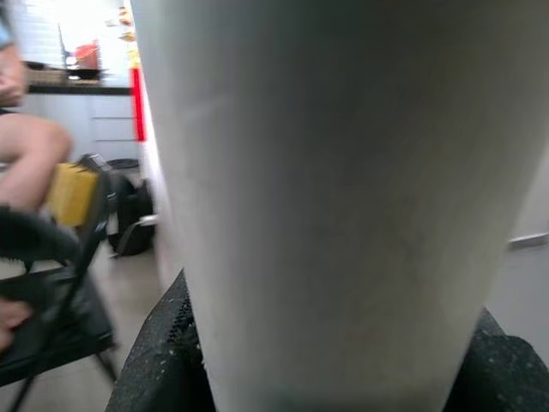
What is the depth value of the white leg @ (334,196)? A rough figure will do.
2 inches or so.
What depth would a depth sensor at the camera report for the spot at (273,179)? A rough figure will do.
2 inches.
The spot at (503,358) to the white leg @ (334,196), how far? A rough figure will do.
Estimated: 2 inches.
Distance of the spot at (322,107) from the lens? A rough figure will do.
The spot at (322,107) sits about 2 inches away.
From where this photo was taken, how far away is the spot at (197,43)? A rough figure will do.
2 inches from the camera.
